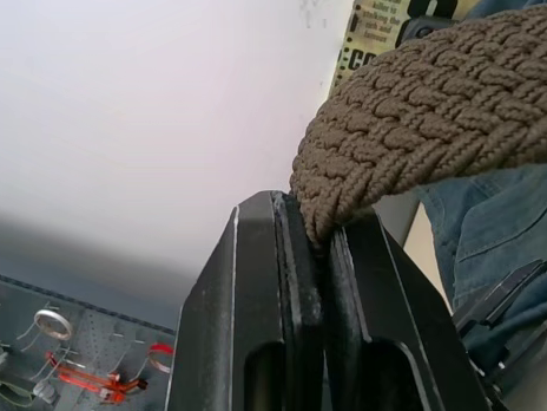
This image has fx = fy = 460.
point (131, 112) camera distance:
0.831 meters
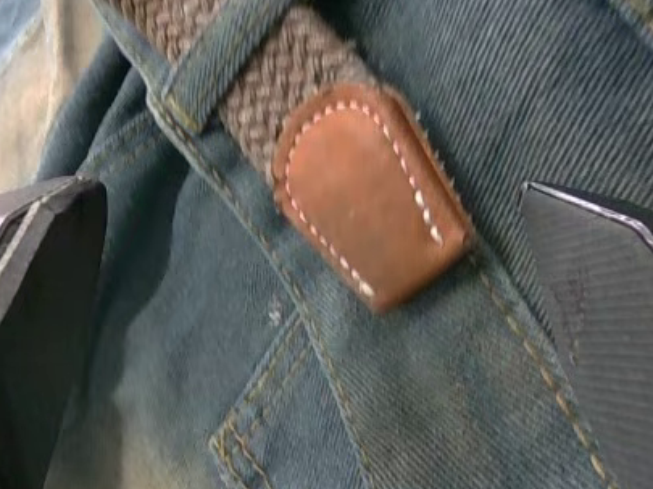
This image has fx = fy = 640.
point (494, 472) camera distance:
0.110 meters
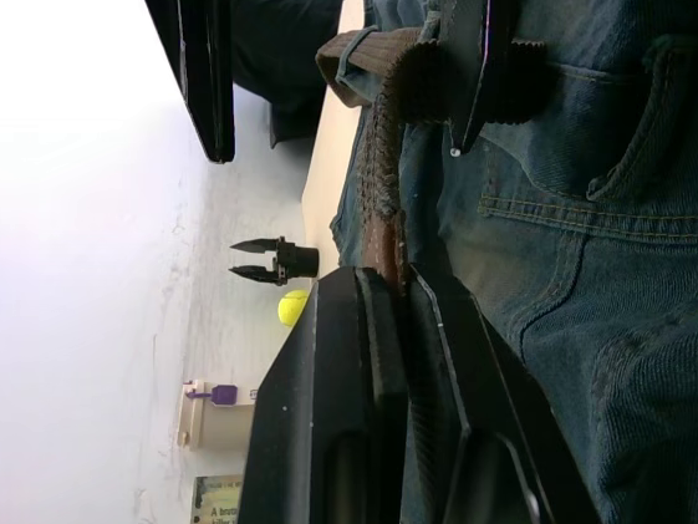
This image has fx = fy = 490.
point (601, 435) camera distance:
0.137 meters
